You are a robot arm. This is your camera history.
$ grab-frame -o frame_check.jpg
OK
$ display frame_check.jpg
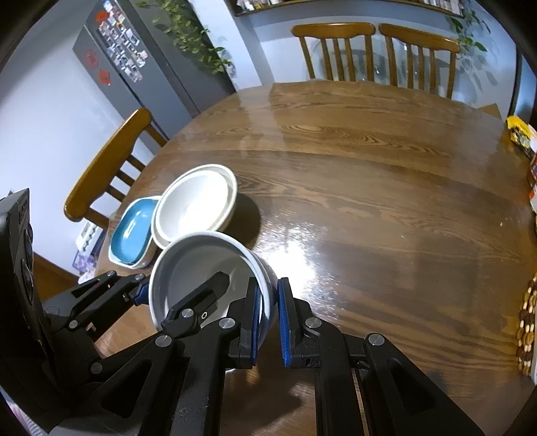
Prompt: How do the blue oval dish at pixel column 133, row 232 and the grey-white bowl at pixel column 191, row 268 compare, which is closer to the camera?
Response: the grey-white bowl

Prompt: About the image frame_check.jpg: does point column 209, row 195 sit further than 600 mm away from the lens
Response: no

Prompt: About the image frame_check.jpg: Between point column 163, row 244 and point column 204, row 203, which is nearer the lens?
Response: It looks like point column 163, row 244 is nearer.

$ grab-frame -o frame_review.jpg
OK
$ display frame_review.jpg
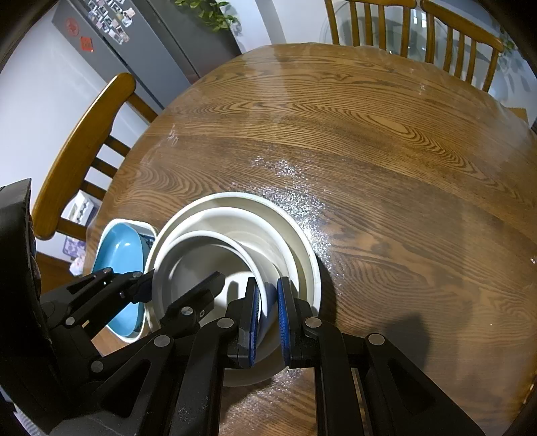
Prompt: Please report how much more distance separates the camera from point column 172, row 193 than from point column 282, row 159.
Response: 34 mm.

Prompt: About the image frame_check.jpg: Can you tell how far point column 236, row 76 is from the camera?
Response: Roughly 1127 mm from the viewpoint.

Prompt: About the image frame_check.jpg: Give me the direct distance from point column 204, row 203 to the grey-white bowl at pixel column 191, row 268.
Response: I get 184 mm.

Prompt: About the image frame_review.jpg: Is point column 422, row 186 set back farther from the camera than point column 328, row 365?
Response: yes

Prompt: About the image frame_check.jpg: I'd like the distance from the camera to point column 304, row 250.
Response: Maybe 238 mm.

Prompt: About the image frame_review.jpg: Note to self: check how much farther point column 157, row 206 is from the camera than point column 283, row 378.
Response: Around 107 mm deeper.

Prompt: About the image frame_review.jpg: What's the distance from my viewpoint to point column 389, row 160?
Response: Somewhere near 182 mm.

